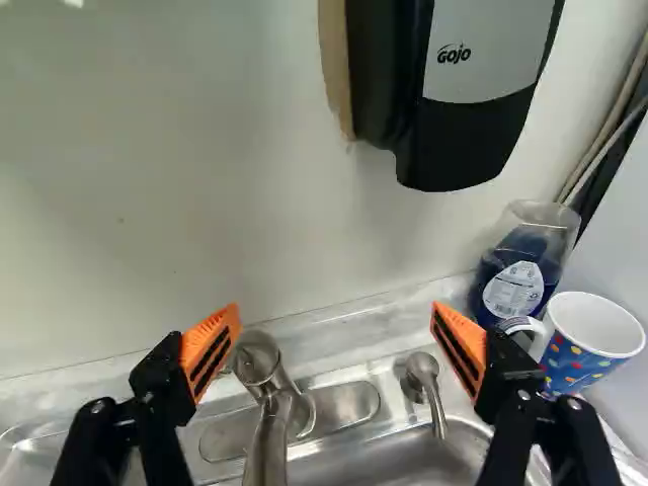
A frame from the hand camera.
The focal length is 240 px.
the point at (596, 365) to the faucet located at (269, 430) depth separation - 1.9 inches
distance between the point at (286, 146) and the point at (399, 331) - 13.5 inches
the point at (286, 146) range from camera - 9.4 inches
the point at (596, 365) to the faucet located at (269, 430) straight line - 13.4 inches
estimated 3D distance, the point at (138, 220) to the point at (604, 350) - 20.6 inches
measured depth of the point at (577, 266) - 12.7 inches
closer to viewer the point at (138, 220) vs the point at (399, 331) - The point at (138, 220)
